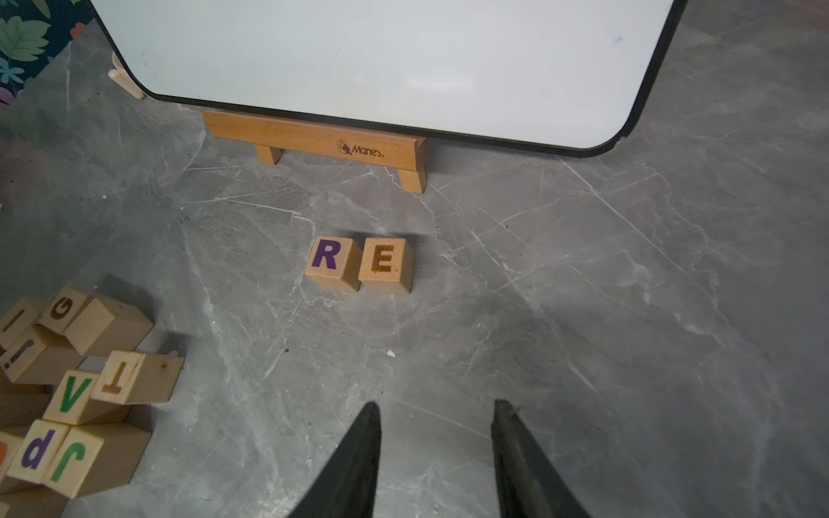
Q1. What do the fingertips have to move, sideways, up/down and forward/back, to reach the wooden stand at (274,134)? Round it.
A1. 12 centimeters left, 6 centimeters up and 17 centimeters forward

